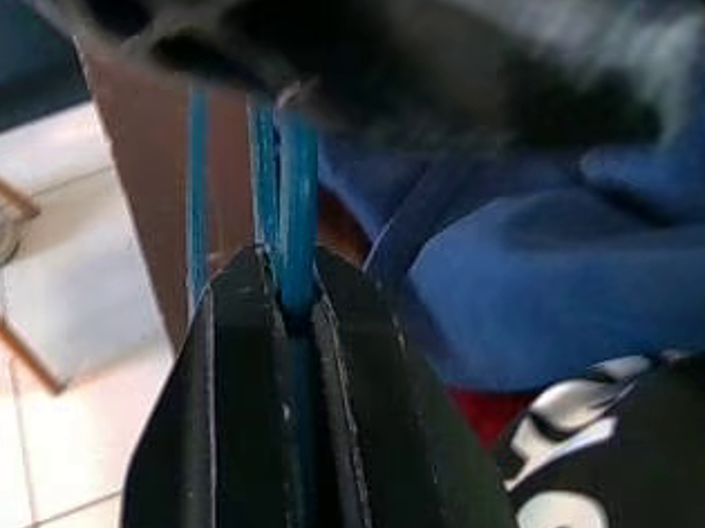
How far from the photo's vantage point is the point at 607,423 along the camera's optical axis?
0.22 metres

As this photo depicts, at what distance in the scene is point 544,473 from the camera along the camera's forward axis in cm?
21.7

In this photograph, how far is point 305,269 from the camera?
0.09 m

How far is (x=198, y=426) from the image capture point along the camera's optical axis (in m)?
0.07

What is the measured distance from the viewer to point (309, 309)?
0.09m

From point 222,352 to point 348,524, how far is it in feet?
0.06

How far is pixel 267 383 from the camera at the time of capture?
3.09 inches

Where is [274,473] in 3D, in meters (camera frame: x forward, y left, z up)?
(0.071, 0.006, -0.016)

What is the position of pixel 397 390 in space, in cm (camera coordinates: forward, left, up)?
(8.0, -0.4, -1.0)

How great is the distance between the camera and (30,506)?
1.06m

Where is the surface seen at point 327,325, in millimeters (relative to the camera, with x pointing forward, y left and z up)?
(83, 2, -5)

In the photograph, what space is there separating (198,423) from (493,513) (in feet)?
0.08

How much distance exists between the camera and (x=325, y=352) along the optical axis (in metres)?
0.08

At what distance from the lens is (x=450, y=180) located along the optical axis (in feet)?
1.10
